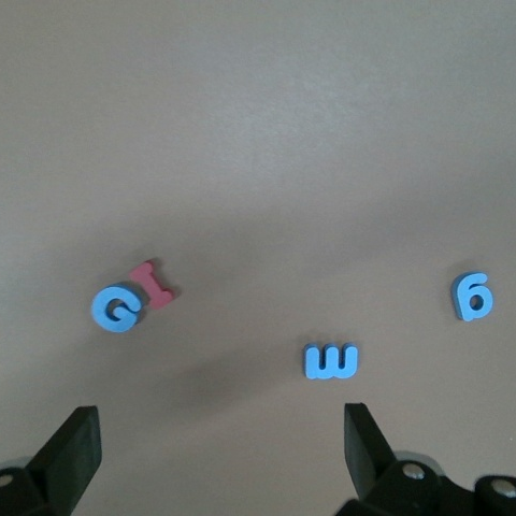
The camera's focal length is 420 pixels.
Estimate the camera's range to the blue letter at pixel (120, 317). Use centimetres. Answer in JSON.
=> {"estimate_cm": 27.9}
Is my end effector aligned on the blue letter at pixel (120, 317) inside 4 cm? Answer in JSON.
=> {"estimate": false}
